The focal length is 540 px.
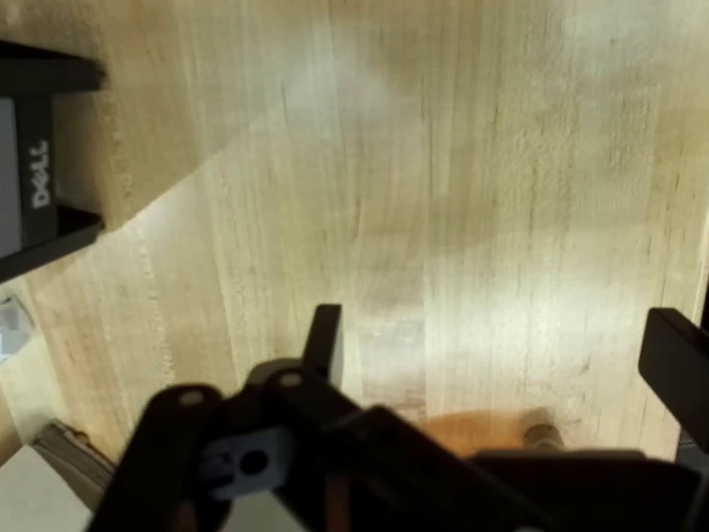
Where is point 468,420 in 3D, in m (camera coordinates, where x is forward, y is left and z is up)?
(0.224, -0.048, -0.065)

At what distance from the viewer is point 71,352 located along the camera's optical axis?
236mm

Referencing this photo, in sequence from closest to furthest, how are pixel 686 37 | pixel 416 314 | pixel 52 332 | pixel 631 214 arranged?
1. pixel 686 37
2. pixel 631 214
3. pixel 416 314
4. pixel 52 332

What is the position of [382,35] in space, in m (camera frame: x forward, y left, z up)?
(0.176, -0.009, 0.075)

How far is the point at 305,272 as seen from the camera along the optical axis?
210 mm

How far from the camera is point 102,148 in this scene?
0.663 feet

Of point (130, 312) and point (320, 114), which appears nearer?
point (320, 114)

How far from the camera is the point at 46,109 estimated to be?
166 millimetres

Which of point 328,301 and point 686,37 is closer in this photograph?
point 686,37

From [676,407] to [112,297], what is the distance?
202 mm

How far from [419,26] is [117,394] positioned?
193 millimetres

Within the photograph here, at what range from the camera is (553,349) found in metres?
0.208

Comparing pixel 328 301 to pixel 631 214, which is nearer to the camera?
pixel 631 214

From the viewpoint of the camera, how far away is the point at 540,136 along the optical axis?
180mm

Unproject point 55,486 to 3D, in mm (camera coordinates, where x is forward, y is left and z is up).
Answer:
(237, 124, -92)

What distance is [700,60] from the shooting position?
0.166 m

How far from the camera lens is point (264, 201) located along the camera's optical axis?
0.202 metres

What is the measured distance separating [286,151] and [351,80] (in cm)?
3.4

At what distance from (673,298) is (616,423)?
5.8cm

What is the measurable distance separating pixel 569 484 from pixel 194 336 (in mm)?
172

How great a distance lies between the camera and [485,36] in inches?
6.78

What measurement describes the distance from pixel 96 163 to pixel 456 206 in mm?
131

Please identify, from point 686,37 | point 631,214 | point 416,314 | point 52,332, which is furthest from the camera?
point 52,332
